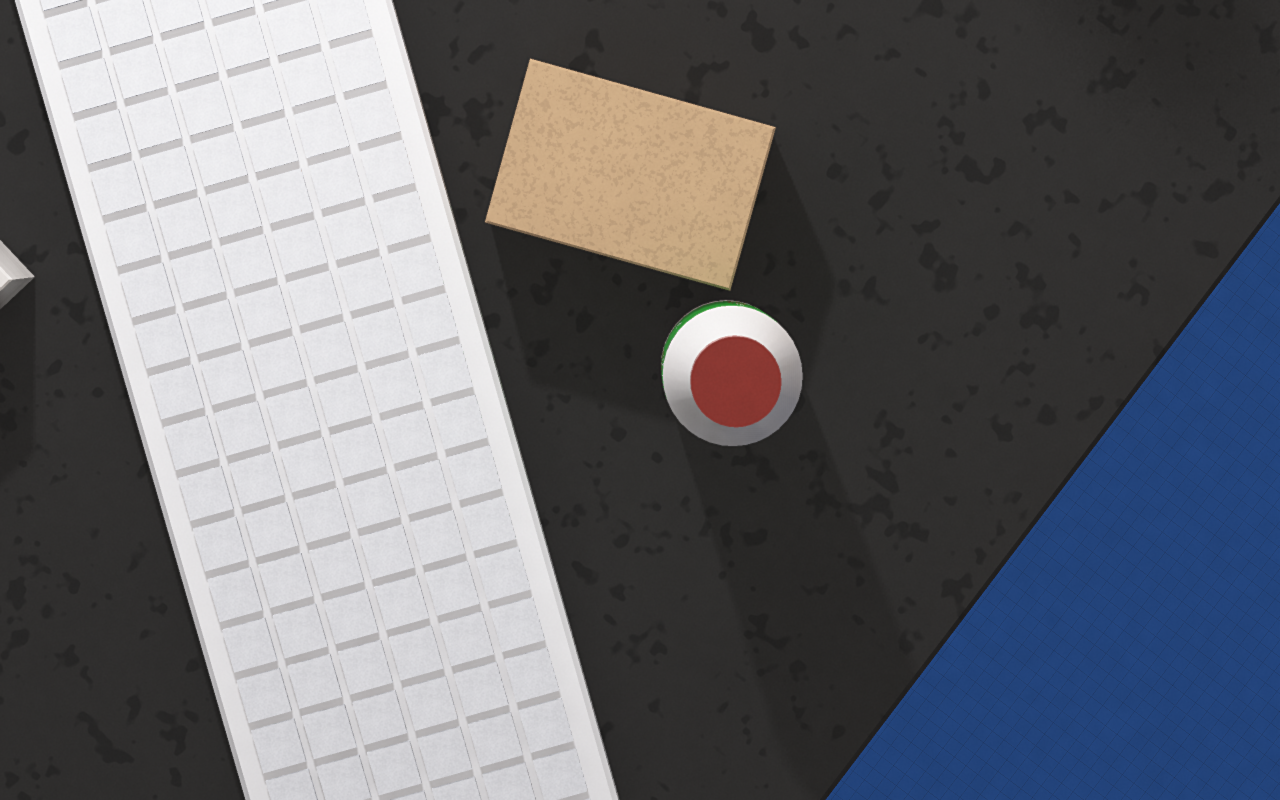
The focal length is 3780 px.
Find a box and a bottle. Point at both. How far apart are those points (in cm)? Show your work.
Box: pixel (630, 174), depth ≈ 132.2 cm
Bottle: pixel (730, 373), depth ≈ 124.4 cm
Offset in the image plane ≈ 7.8 cm
Depth offset = 132.2 − 124.4 = 7.8 cm
Straight-line distance = √(offset in the image plane² + depth offset²) = √(7.8² + 7.8²) = 11.0 cm
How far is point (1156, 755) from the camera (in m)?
2.30
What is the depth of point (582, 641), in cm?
137.9
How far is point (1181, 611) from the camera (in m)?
2.30
